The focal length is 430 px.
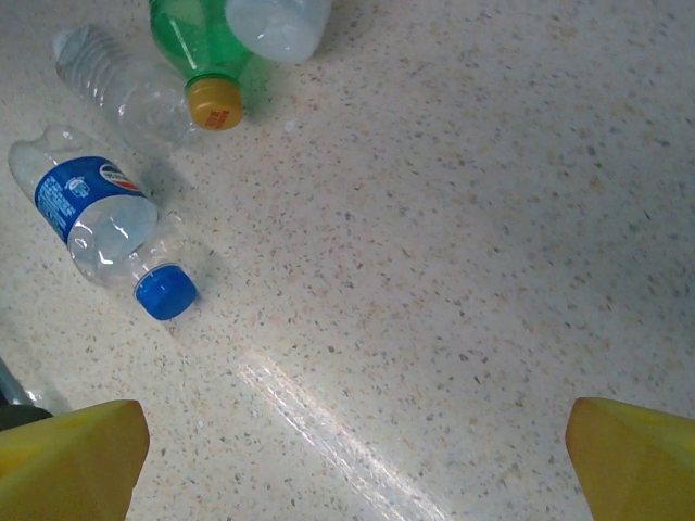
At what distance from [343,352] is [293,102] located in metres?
0.155

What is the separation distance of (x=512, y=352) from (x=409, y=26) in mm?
185

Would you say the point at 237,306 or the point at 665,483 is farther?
the point at 237,306

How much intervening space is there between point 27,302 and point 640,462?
16.24 inches

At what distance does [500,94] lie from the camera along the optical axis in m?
0.214

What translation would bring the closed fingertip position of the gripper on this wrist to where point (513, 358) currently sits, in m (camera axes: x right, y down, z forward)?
(0.075, 0.009, 0.104)

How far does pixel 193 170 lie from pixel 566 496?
0.918 feet

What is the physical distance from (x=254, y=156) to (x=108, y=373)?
18.4cm

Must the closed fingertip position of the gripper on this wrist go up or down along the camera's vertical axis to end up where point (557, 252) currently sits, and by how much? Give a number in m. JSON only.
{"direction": "up", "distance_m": 0.040}

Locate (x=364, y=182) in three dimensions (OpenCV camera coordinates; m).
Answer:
(0.008, -0.046, 0.237)

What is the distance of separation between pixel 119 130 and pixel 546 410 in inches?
10.71

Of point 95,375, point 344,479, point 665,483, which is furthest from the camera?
point 95,375

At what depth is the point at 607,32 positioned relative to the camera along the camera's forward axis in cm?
19.8

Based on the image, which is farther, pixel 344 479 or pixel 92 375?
pixel 92 375

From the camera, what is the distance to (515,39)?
214 mm

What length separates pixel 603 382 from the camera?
0.596 ft

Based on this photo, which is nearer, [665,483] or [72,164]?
[665,483]

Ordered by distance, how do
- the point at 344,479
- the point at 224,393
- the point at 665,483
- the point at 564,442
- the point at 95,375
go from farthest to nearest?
the point at 95,375 > the point at 224,393 > the point at 344,479 > the point at 564,442 > the point at 665,483

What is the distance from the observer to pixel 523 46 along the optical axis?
0.212 metres

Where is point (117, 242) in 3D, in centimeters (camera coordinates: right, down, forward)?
(-13.4, -1.3, 24.4)

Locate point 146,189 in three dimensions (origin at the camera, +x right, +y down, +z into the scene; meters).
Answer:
(-0.147, -0.055, 0.305)

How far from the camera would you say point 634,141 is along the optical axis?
188 millimetres

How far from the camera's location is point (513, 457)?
192 millimetres

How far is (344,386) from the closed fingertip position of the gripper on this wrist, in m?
0.138

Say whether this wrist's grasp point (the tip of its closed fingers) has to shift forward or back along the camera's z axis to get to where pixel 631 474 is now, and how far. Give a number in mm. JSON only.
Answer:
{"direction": "back", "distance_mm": 19}

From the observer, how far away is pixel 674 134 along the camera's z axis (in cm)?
18.3

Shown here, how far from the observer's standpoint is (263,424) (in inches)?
9.60
